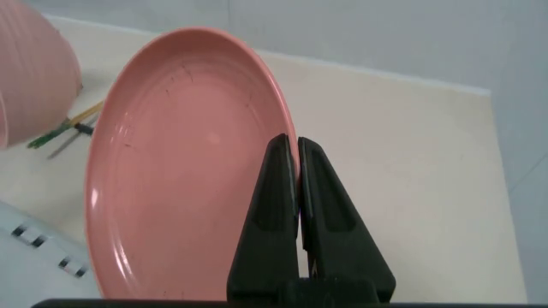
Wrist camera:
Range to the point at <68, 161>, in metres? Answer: Somewhere near 0.500 m.
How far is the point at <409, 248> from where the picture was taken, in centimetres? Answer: Close to 37.7 cm.
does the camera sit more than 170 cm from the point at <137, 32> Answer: Nope
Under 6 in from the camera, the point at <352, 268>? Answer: Yep
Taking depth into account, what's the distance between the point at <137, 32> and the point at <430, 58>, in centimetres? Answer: It comes to 80.1 cm.
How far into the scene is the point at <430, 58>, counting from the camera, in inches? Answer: It's 22.8 in away.
